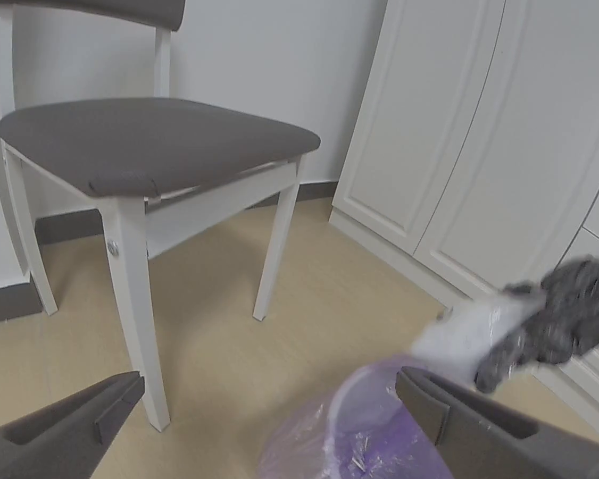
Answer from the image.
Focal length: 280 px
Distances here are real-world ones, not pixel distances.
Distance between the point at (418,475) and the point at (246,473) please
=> 25.7 cm.
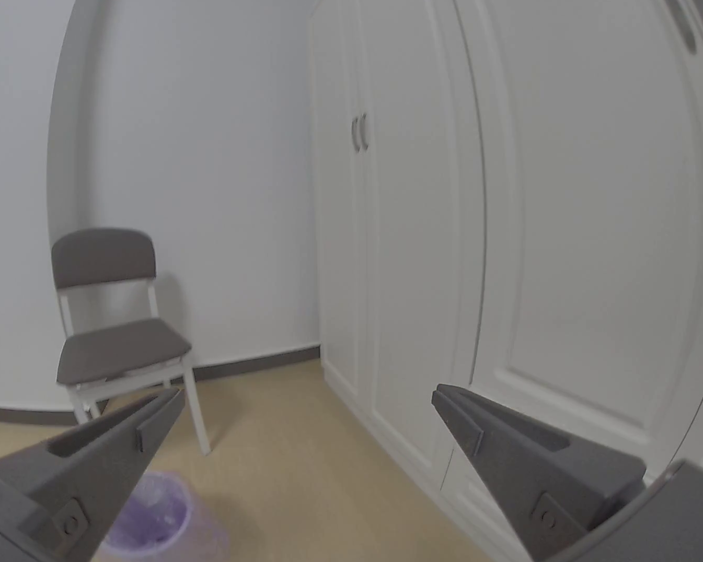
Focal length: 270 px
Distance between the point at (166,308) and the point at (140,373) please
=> 56.6 cm.
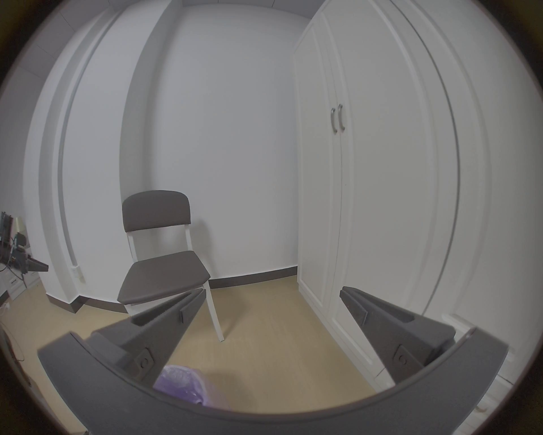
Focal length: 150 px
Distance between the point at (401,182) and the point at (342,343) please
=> 75.0 cm.
